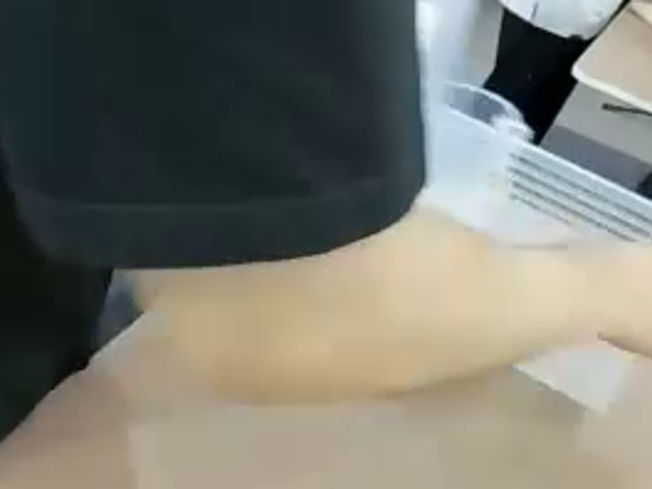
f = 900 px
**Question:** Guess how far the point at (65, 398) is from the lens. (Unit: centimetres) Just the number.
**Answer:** 54.8

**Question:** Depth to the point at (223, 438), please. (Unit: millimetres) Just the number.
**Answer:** 547

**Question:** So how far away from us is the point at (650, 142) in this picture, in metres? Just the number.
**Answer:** 3.405

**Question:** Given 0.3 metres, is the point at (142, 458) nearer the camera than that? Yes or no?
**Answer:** no

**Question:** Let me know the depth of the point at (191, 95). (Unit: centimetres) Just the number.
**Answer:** 24.1

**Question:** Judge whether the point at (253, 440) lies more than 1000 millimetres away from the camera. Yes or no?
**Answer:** no

